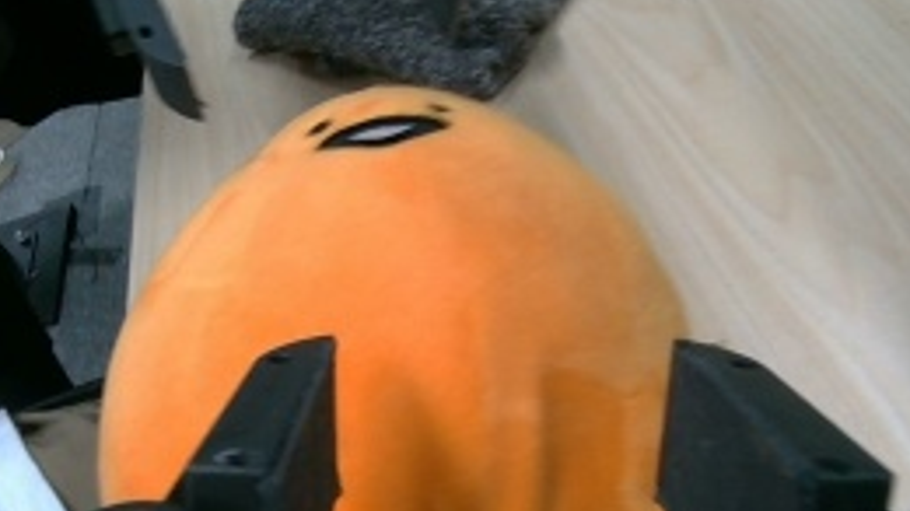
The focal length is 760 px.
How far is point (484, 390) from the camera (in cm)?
12.5
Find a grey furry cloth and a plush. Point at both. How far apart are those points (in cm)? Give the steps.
Grey furry cloth: pixel (341, 15), depth ≈ 33.6 cm
Plush: pixel (414, 236), depth ≈ 13.5 cm
Difference across the image ≈ 13.0 cm
Depth difference = 33.6 - 13.5 = 20.1 cm
Straight-line distance = sqrt(difference across the image^2 + depth difference^2) = sqrt(13.0^2 + 20.1^2) = 23.9 cm
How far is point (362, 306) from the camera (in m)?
0.133
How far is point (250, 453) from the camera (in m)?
0.073
